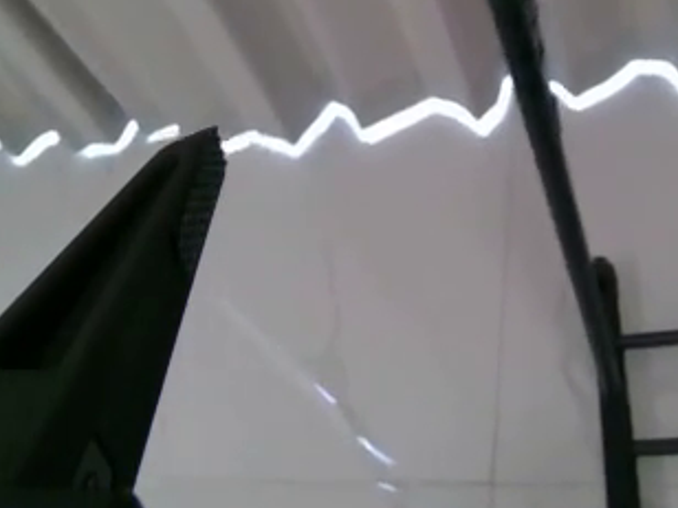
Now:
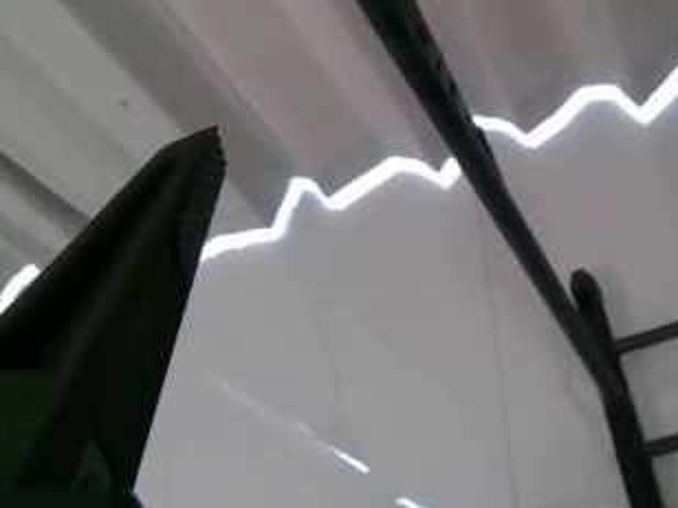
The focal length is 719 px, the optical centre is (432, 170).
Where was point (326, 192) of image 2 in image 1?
[361, 122]
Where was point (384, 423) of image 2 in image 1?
[374, 362]
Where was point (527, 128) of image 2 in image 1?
[576, 91]
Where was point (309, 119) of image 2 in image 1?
[358, 45]
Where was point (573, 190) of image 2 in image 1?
[610, 173]
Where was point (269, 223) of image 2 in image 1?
[295, 139]
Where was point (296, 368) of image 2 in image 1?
[297, 290]
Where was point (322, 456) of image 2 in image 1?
[307, 381]
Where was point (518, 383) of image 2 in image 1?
[516, 353]
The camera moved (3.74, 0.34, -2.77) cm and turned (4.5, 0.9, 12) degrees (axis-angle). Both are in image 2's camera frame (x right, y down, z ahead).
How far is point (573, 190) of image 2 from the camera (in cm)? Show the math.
Match in image 1: (610, 173)
Lens distortion: small
Corrected for the turn = (610, 173) rotated by (-4.5, -0.9, -12) degrees = (601, 193)
Disparity in x = 601 - 573 = 28 px
Pixels from centre = 601 - 432 = 169 px
Depth = (focal length × move right - pixels from centre × move ahead) / disparity = (719 × 3.74 - 169 × (-2.77)) / 28 = (2689.06 - (-468.13)) / 28 = 3157.19 / 28 = 112.8 cm
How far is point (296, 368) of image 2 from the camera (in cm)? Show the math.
Match in image 1: (297, 290)
Lens distortion: small
Corrected for the turn = (297, 290) rotated by (-4.5, -0.9, -12) degrees = (317, 376)
Disparity in x = 317 - 296 = 21 px
Pixels from centre = 317 - 432 = -115 px
Depth = (focal length × move right - pixels from centre × move ahead) / disparity = (719 × 3.74 - (-115) × (-2.77)) / 21 = (2689.06 - 318.55) / 21 = 2370.51 / 21 = 112.9 cm
